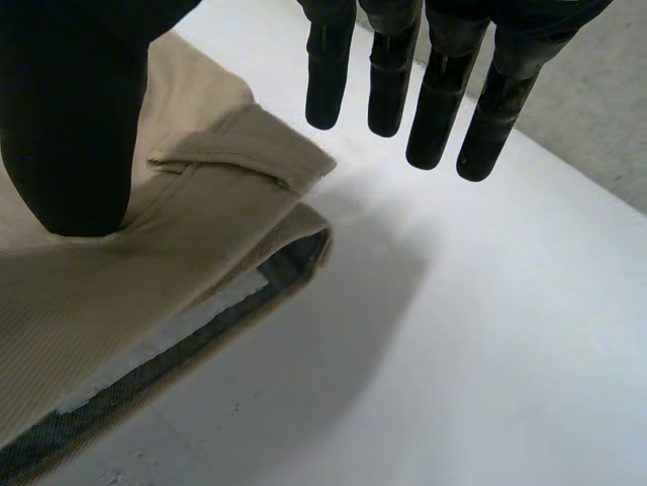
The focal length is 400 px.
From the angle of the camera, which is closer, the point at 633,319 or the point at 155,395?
the point at 155,395

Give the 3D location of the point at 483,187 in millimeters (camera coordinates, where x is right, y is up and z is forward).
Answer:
(128, 41, 312)

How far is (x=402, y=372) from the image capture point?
14.8cm

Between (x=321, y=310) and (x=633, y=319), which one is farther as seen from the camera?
(x=633, y=319)

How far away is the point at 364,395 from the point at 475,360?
61 millimetres

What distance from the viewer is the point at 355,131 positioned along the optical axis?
278 millimetres

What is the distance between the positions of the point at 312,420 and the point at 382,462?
24mm

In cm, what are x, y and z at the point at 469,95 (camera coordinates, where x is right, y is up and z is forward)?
(19.9, 19.1, 52.7)

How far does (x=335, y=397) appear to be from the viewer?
0.13m

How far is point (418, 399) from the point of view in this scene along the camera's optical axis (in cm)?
14.2

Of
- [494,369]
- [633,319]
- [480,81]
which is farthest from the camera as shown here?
[480,81]

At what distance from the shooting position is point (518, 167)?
0.39 meters

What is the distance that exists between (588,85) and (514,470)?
0.48 m

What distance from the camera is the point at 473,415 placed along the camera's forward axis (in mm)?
147

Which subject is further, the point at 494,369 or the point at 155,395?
the point at 494,369

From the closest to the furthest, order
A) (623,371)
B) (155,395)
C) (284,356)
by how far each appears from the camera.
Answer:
(155,395) → (284,356) → (623,371)

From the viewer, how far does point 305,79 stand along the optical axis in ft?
1.05

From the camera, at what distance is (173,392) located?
111 millimetres

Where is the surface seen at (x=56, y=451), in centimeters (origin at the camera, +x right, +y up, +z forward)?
(-6.2, -4.9, 9.2)

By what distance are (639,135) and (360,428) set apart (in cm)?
51.7

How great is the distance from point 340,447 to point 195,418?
43mm

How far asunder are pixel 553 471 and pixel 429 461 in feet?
0.18

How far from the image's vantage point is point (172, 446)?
102 millimetres
